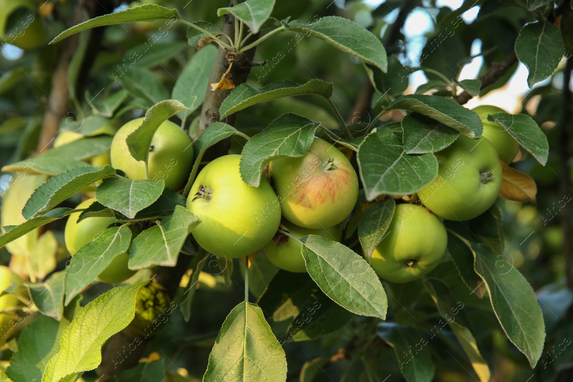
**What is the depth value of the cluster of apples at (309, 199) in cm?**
40.0

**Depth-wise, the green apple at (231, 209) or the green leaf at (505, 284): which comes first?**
green apple

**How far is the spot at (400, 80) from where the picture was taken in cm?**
50.2

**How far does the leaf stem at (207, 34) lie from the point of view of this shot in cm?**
41.8

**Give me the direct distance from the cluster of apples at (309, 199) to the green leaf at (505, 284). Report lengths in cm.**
17.0

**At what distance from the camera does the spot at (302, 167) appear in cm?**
40.3

